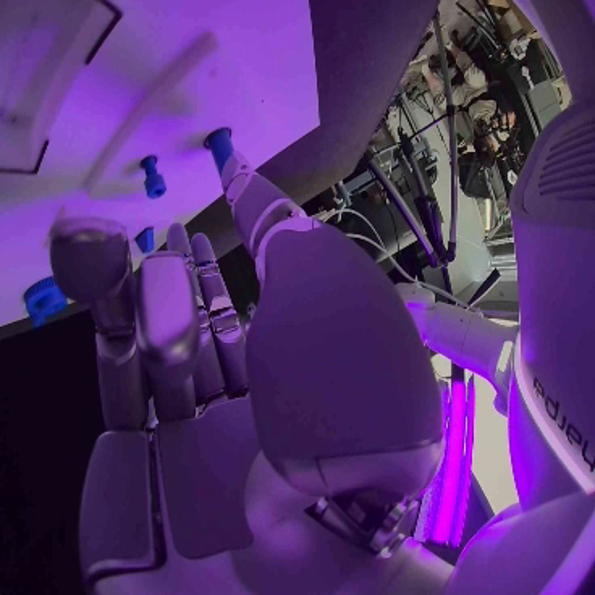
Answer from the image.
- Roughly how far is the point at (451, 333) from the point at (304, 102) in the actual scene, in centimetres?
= 44.0
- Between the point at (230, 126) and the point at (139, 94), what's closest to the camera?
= point at (139, 94)
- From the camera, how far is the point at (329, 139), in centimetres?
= 27.4
